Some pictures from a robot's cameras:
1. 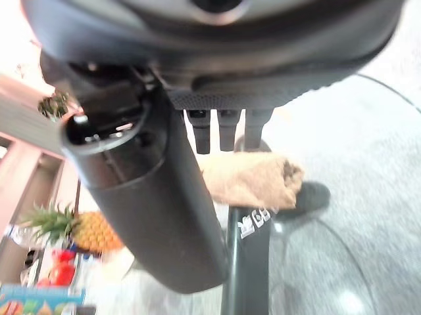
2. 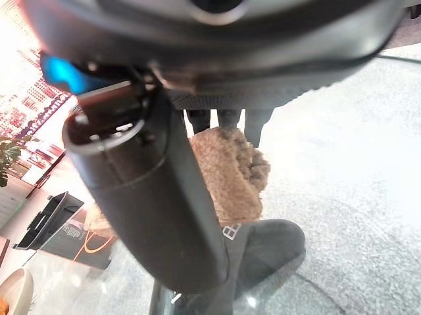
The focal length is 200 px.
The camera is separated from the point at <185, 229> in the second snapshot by 0.07 m.
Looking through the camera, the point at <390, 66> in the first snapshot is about 0.57 m away.
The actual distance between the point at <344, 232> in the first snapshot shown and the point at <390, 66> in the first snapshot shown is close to 0.49 m.
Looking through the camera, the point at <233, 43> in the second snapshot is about 0.05 m away.
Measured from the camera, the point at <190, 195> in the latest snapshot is 0.07 m away.
